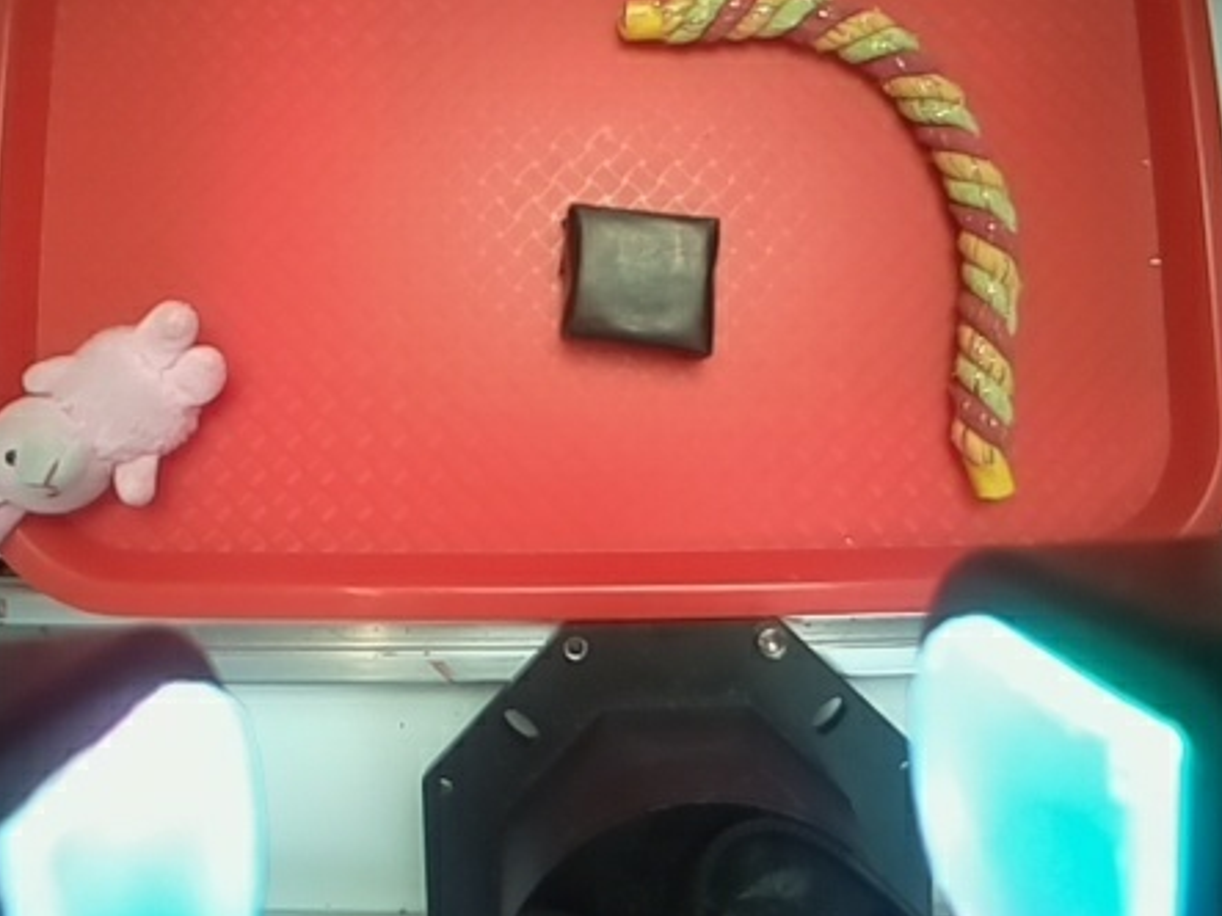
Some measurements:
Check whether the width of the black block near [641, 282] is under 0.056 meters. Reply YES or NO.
YES

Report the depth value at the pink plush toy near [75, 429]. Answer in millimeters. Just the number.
258

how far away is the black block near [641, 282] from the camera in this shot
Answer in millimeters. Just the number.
270

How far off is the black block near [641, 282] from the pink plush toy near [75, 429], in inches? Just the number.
6.7

